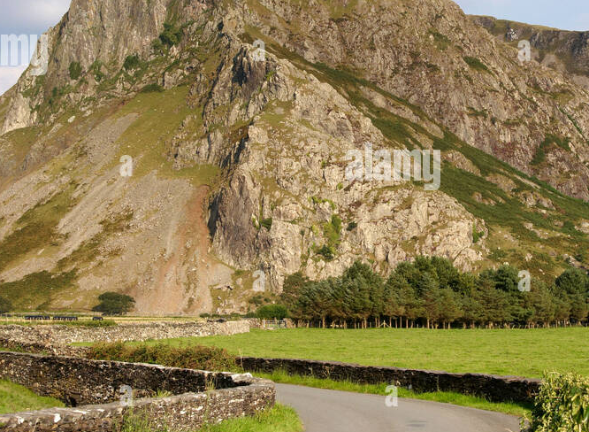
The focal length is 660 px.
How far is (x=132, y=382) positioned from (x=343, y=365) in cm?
1236

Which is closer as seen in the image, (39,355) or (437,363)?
(39,355)

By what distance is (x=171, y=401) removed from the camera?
17.8 metres

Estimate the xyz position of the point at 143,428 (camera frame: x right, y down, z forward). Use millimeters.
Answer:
(-3508, 5092, 16521)

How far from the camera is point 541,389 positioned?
14.9 metres

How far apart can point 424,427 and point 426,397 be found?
8.53 m

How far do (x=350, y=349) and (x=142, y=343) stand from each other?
21.3 metres

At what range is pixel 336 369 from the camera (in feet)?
120

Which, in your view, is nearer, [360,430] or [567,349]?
[360,430]

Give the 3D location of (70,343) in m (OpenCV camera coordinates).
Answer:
(-18.21, 10.53, 58.17)

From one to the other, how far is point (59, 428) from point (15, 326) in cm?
5695

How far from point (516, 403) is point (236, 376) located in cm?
1137

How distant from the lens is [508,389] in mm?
26582

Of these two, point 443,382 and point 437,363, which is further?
point 437,363

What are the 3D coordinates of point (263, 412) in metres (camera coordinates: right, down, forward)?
(-0.90, 6.37, 21.82)

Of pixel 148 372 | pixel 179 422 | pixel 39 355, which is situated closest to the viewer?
pixel 179 422

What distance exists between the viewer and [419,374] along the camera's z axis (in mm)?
31476

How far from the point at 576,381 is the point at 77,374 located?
25098mm

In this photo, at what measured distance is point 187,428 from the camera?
18.3 meters

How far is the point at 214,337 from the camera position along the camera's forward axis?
79824 millimetres

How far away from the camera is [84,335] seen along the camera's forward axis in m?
64.3

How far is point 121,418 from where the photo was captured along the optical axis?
16269 millimetres

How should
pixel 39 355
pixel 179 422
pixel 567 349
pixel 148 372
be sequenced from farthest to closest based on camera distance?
1. pixel 567 349
2. pixel 39 355
3. pixel 148 372
4. pixel 179 422
